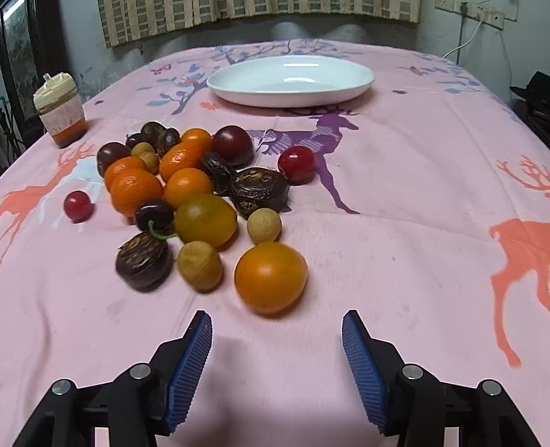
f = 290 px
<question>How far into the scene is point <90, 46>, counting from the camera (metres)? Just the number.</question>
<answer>1.12</answer>
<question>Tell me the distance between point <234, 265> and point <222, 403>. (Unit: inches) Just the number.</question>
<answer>3</answer>
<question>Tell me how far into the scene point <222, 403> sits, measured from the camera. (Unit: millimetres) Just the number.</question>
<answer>113</answer>
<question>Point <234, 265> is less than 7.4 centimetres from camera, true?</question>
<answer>no</answer>
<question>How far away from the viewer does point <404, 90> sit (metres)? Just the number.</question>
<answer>0.40</answer>
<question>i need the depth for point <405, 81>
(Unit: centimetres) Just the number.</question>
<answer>44</answer>
